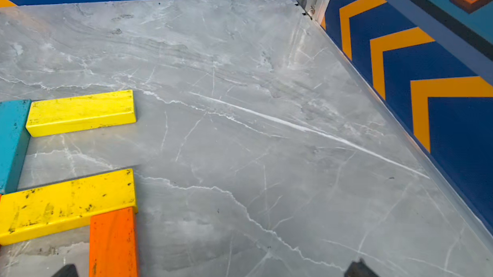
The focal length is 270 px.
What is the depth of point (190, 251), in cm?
18.7
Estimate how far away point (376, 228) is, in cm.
20.9
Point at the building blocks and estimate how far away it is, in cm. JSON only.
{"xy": [66, 207], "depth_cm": 18.6}
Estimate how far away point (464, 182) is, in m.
0.280
